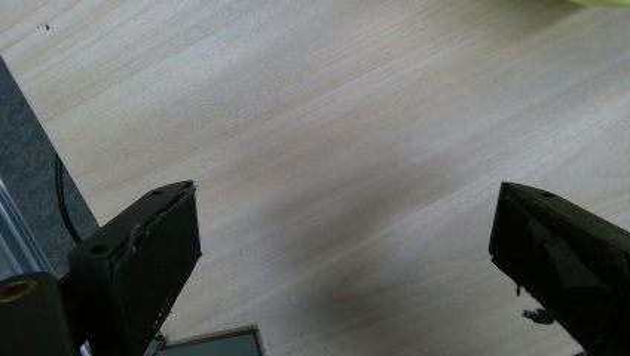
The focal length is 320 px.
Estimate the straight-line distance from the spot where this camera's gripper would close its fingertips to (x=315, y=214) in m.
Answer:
0.02

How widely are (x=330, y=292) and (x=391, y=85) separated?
0.294 ft

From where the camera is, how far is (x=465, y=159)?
131mm

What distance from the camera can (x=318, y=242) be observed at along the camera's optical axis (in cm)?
13.5

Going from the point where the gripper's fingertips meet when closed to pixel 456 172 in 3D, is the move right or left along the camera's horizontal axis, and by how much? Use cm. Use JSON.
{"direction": "right", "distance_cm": 4.8}

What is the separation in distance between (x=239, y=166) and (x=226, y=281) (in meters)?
0.05

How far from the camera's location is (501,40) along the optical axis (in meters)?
0.12

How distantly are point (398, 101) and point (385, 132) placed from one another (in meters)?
0.01

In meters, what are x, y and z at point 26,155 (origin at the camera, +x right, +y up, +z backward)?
(-0.695, 0.056, -0.769)

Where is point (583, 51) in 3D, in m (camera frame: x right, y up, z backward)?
(0.105, 0.050, -0.126)

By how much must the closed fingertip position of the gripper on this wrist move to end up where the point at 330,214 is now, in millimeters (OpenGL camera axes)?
(-3, -7, -20)

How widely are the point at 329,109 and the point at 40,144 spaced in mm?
920

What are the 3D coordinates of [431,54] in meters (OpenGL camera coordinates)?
(0.046, 0.049, -0.126)

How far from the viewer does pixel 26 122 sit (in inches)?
29.90

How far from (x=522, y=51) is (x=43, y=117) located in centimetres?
19.4

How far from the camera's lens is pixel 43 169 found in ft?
2.54

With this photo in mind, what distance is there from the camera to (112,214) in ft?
0.44

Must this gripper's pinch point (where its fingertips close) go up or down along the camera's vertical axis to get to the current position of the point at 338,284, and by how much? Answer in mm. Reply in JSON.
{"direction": "down", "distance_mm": 38}

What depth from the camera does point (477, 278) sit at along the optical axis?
13.6 centimetres

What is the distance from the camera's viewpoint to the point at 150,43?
0.415ft

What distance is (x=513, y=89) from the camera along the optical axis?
12.7 centimetres

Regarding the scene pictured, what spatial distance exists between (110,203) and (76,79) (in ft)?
0.17
